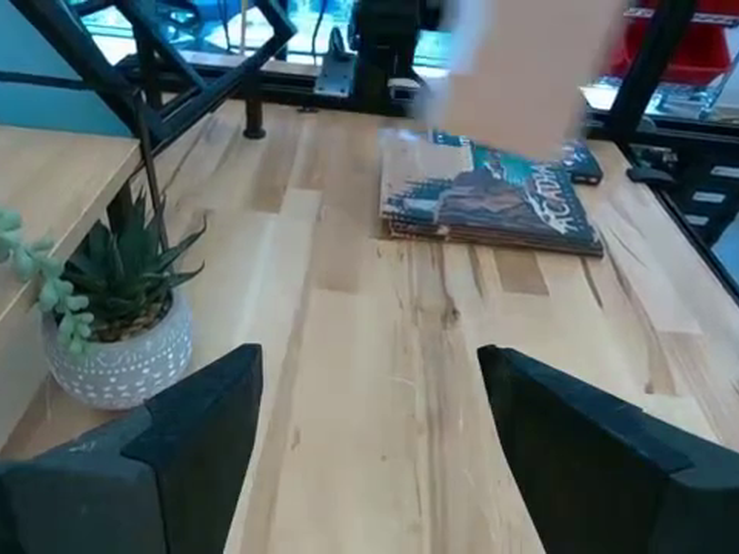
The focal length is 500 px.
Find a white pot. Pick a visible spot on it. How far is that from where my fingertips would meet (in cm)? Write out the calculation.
Where the fingertips would meet: pixel (379, 369), depth ≈ 11.0 cm
White pot: pixel (131, 368), depth ≈ 31.6 cm
Ahead = object depth - fingertip depth = 31.6 - 11.0 = 20.6 cm
Right of the fingertips ≈ -13.8 cm
Down from the fingertips ≈ 3.6 cm
Straight-line distance = sqrt(ahead^2 + right^2 + down^2) = sqrt(20.6^2 + (-13.8)^2 + 3.6^2) = 25.1 cm
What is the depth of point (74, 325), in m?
0.232
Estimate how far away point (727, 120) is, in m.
0.765
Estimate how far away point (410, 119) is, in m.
0.741
